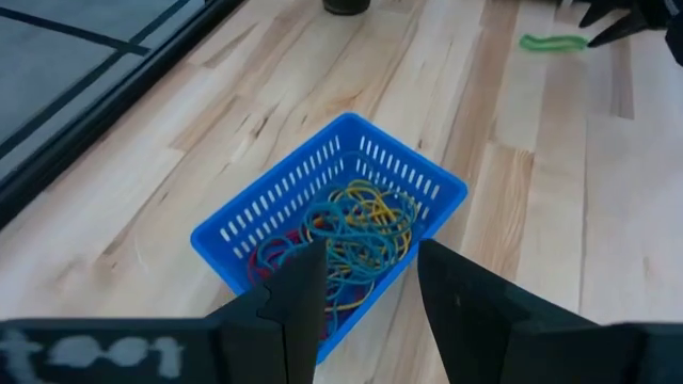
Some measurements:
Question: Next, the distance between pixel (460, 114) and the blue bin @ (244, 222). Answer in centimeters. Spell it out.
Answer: twenty-four centimetres

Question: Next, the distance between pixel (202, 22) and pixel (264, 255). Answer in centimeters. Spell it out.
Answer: thirty-three centimetres

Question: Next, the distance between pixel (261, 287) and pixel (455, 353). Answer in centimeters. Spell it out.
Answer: five centimetres

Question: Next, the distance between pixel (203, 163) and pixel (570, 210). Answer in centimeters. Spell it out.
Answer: thirty-three centimetres

